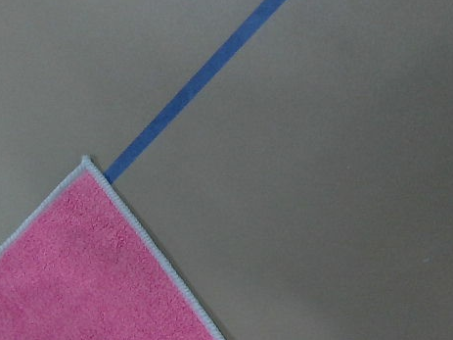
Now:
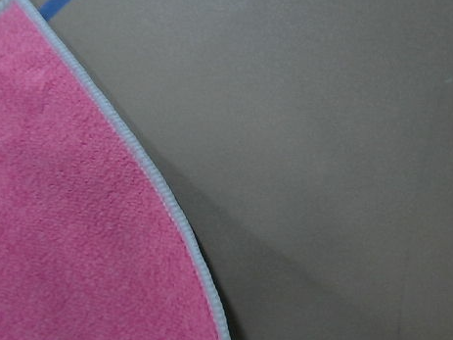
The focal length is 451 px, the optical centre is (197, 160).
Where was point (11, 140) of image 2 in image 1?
[96, 282]
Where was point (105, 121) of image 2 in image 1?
[166, 276]
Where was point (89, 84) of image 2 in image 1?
[151, 245]
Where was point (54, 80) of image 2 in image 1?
[124, 239]
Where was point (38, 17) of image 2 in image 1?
[106, 185]
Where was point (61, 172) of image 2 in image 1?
[135, 312]
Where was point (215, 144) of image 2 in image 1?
[249, 302]
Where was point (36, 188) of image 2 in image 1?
[118, 321]
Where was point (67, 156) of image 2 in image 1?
[139, 300]
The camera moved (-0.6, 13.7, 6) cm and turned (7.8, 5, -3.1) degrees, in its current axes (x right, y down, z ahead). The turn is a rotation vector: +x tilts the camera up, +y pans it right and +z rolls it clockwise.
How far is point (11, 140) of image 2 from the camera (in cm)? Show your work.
Match in image 1: (96, 282)
Lens distortion: small
Corrected for the turn = (96, 282) rotated by (-7.8, -5, 3.1) degrees = (39, 348)
Shift in y = 348 - 140 = 208 px
Pixels from centre = 348 - 160 = 188 px
Depth = (focal length × move down - pixels from centre × move ahead) / shift = (451 × 13.7 - 188 × 6) / 208 = (6178.7 - 1128) / 208 = 5050.7 / 208 = 24.3 cm
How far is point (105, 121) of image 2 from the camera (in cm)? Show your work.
Match in image 1: (166, 276)
Lens distortion: small
Corrected for the turn = (166, 276) rotated by (-7.8, -5, 3.1) degrees = (115, 343)
Shift in y = 343 - 121 = 222 px
Pixels from centre = 343 - 160 = 183 px
Depth = (focal length × move down - pixels from centre × move ahead) / shift = (451 × 13.7 - 183 × 6) / 222 = (6178.7 - 1098) / 222 = 5080.7 / 222 = 22.9 cm
